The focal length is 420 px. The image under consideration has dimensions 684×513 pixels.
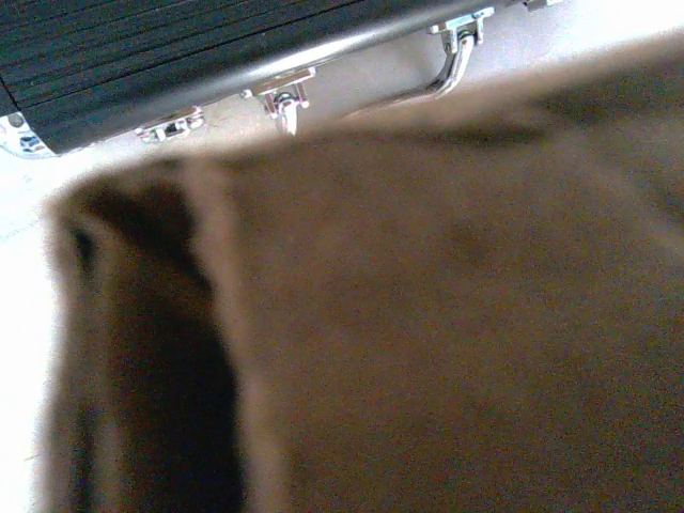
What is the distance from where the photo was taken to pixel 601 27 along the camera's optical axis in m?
0.256

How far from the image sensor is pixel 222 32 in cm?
13.9

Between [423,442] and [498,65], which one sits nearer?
[423,442]

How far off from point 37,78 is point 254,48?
68mm

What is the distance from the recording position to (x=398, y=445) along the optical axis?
74 mm

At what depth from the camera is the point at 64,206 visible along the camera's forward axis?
0.646 feet

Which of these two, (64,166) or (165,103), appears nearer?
(165,103)

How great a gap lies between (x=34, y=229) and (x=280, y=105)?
130 mm

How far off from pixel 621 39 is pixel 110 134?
0.301 m

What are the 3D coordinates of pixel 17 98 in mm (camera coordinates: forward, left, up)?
(127, 97, 49)

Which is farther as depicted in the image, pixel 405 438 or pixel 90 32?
pixel 90 32

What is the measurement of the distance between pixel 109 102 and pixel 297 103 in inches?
3.10

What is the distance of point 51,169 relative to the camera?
0.191m

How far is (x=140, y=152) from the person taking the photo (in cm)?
19.9

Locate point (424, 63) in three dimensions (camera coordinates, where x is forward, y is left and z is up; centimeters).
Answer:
(22.8, -4.9, 10.6)

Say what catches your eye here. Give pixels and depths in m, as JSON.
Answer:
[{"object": "black hard case", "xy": [160, 53], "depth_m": 0.136}]

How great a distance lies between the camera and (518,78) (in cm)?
24.9

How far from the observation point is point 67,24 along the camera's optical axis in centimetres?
12.6
